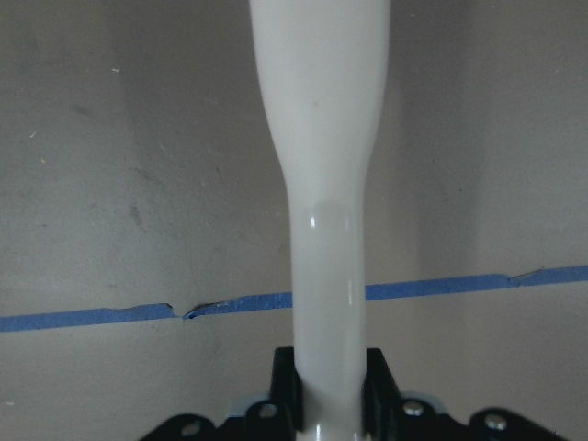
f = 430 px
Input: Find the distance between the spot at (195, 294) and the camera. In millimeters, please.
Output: 241 mm.
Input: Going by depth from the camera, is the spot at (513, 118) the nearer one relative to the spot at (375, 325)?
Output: Yes.
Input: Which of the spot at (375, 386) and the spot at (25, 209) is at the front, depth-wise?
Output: The spot at (375, 386).
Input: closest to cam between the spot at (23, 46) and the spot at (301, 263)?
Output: The spot at (301, 263).
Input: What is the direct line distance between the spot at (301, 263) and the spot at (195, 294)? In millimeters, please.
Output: 127 mm.
